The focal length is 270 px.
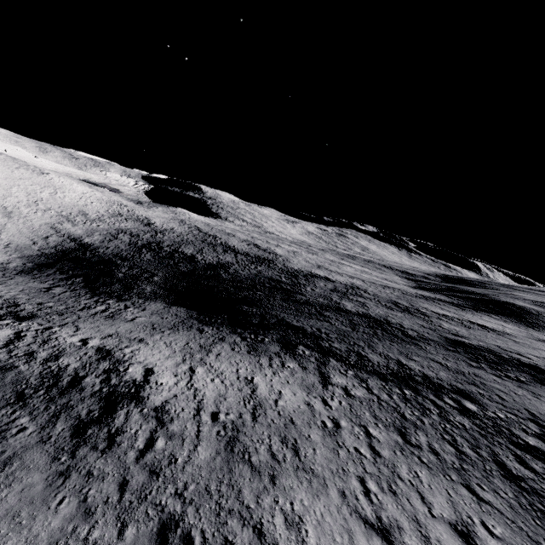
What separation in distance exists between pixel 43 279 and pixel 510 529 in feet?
181

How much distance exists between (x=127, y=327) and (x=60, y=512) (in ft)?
67.9

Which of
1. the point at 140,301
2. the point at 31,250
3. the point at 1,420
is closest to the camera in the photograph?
the point at 1,420

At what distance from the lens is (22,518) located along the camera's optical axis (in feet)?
25.5

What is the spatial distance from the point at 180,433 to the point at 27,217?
253 ft

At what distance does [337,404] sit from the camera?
16.9 meters

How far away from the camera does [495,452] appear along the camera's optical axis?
14.7 m

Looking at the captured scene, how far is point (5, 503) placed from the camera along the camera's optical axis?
8.10 metres

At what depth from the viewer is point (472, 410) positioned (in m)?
18.8

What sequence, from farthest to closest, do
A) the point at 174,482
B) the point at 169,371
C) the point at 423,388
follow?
the point at 423,388 → the point at 169,371 → the point at 174,482

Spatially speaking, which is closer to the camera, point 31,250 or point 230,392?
point 230,392

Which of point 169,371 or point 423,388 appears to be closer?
point 169,371

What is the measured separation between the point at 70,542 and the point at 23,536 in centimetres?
123

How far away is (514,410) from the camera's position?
63.8 feet

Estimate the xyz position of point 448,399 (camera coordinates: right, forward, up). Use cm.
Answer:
(1274, 1975, -923)

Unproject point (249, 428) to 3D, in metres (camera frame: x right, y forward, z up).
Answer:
(-1.11, 13.43, -7.70)

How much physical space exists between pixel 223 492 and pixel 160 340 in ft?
55.6

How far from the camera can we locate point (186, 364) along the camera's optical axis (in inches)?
786

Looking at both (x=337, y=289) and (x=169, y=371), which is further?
(x=337, y=289)

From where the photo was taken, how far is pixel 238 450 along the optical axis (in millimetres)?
11875

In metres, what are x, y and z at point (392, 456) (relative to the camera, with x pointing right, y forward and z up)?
(5.74, 13.07, -8.84)

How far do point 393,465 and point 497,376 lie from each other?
1971 centimetres

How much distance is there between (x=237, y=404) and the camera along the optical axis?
15.4 meters
